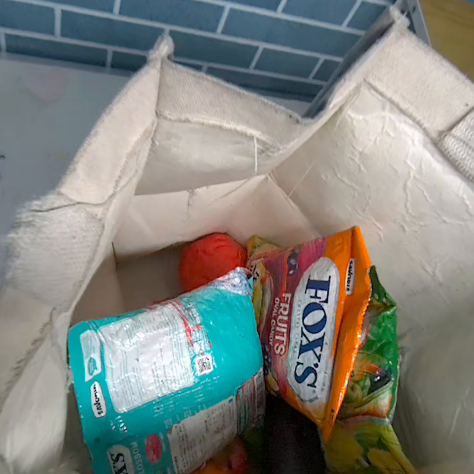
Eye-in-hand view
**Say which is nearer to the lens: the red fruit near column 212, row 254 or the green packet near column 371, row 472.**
Looking at the red fruit near column 212, row 254 and the green packet near column 371, row 472, the camera sits closer to the green packet.

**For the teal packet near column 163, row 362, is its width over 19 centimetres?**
no

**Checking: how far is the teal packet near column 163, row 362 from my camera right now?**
The range from the camera to the teal packet near column 163, row 362 is 28.8 centimetres.

